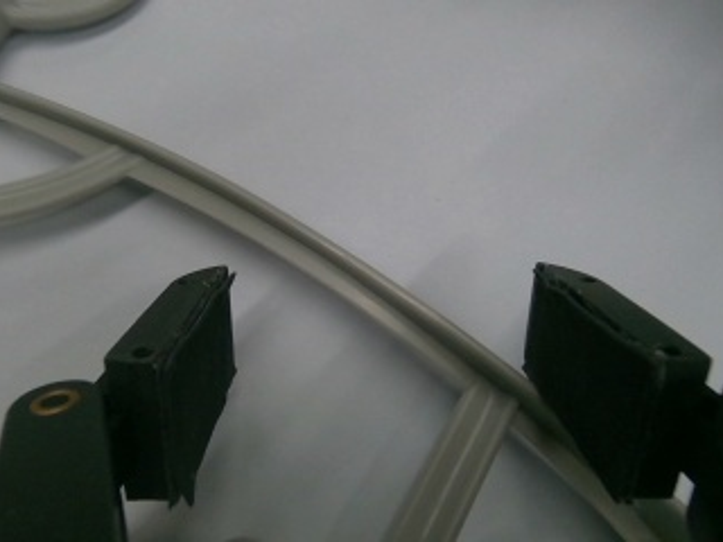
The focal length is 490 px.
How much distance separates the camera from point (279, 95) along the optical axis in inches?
5.67

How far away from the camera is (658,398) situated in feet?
0.214

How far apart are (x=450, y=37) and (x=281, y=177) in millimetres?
83

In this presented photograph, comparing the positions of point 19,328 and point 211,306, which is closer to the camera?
point 211,306

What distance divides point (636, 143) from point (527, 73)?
1.60 inches

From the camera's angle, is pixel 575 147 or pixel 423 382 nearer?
pixel 423 382

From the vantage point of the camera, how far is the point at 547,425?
92 mm

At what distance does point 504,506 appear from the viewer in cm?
8.9

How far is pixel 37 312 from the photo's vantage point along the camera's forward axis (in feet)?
0.347

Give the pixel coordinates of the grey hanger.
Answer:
[303,242]

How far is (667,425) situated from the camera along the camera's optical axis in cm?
6.6

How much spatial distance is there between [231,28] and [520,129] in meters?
0.096

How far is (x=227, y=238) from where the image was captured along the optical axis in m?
0.122

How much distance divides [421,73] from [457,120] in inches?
0.83

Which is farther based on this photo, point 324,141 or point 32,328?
point 324,141

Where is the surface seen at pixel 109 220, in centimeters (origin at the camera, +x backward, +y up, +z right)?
(-11.8, 1.3, -6.3)

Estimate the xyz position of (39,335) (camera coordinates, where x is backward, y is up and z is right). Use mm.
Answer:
(-104, -14, -72)

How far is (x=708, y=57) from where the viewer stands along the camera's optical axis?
0.184m
